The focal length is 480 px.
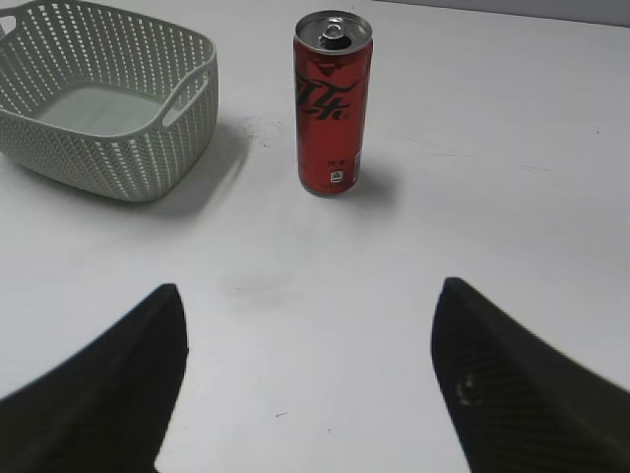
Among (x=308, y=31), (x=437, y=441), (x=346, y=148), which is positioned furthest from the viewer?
(x=346, y=148)

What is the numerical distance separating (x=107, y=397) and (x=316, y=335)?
26.9 cm

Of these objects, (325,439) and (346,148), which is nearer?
(325,439)

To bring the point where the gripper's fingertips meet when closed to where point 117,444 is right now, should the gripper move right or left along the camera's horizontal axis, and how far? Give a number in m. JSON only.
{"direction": "left", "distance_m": 0.032}

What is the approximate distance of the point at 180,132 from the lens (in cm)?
37.0

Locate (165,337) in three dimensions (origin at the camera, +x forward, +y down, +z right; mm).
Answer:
(103, 25, -32)

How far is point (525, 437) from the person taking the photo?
0.08m

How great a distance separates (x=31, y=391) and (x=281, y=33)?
562mm

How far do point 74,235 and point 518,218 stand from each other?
0.36m

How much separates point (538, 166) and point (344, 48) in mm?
229

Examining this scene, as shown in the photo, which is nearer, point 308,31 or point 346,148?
point 308,31

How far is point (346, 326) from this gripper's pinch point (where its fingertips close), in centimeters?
22.8

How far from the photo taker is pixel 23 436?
0.204 feet

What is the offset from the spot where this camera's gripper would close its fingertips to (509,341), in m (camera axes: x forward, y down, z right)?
(-0.032, -0.003, 0.036)

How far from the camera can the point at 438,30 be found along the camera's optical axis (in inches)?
22.97

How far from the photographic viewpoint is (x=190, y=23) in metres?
0.59

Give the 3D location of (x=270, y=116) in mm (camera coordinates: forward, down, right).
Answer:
(485, -102, -47)

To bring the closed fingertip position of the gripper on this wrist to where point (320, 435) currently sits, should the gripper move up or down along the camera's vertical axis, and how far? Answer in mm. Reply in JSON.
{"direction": "down", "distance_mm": 107}

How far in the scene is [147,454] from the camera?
0.312 feet

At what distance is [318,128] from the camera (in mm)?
362

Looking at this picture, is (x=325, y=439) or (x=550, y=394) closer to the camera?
(x=550, y=394)

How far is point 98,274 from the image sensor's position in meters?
0.37

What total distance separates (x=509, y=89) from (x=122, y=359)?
51.4 centimetres

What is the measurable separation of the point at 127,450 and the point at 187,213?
13.16 inches

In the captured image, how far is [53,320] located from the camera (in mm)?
345

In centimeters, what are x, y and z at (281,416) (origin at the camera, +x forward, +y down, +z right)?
(30.5, 12.4, -2.3)

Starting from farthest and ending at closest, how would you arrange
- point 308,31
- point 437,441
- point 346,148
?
point 346,148 → point 308,31 → point 437,441
